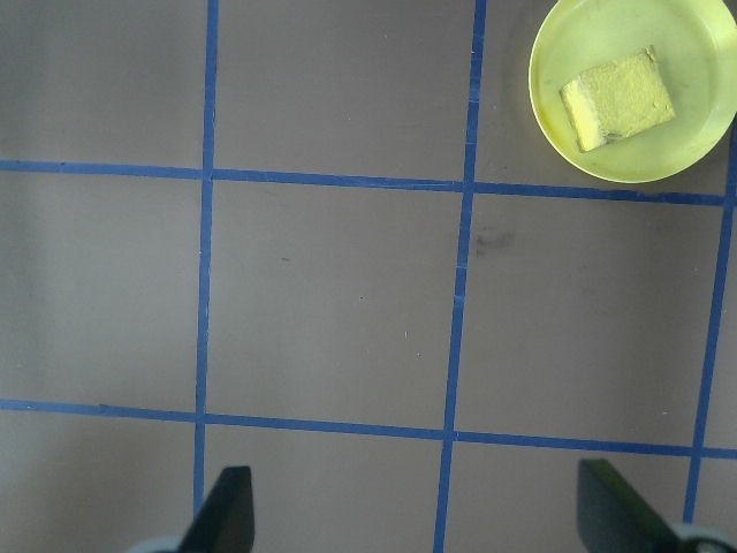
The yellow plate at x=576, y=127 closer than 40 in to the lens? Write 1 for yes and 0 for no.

1

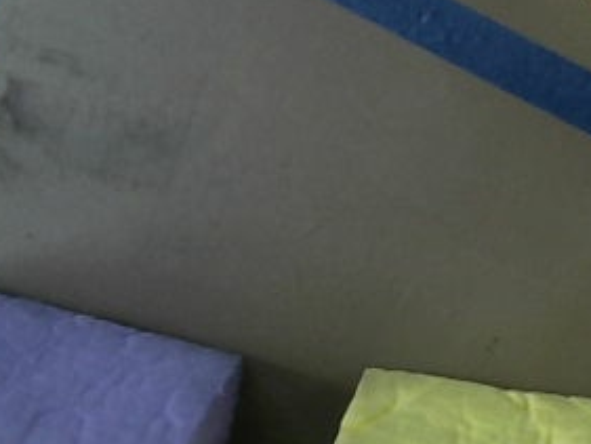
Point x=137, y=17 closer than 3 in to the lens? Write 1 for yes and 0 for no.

0

